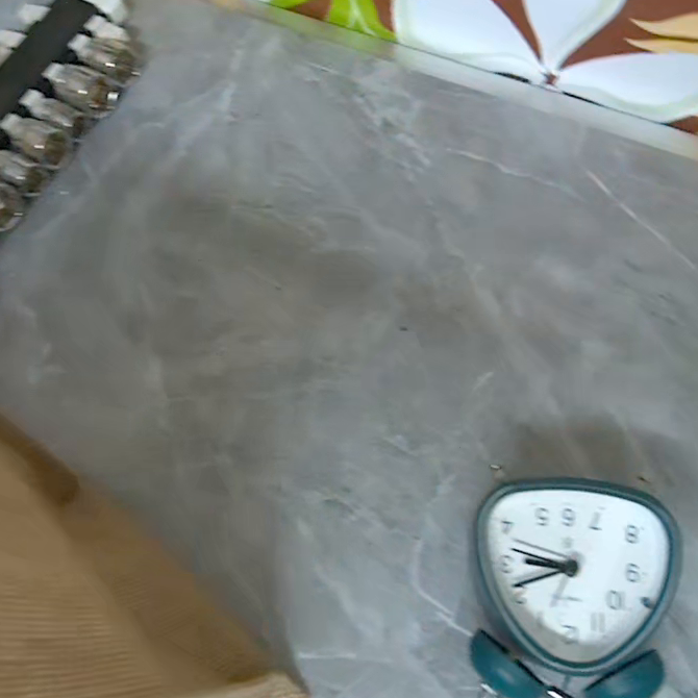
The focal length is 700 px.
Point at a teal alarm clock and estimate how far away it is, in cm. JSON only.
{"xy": [572, 542], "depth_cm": 30.9}
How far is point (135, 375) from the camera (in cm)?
41.1
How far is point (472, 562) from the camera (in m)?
0.356
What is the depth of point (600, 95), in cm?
46.9
